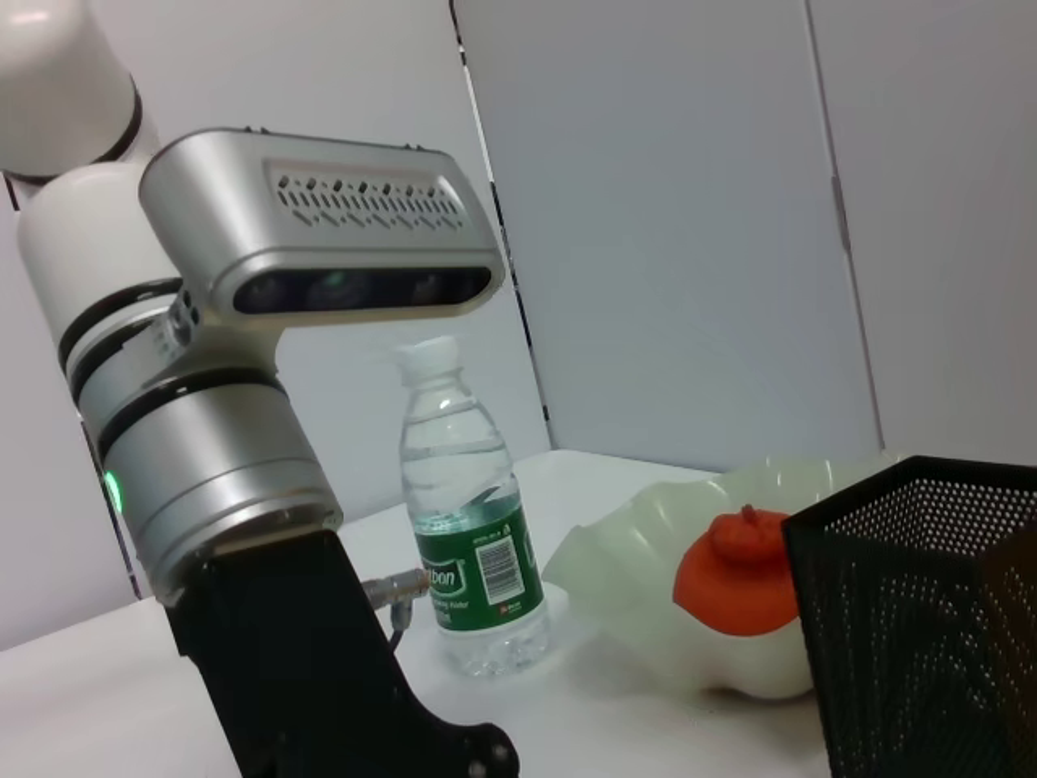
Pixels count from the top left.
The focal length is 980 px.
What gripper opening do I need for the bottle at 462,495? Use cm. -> 5.7
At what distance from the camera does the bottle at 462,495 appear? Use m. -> 0.501
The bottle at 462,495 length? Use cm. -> 17.7
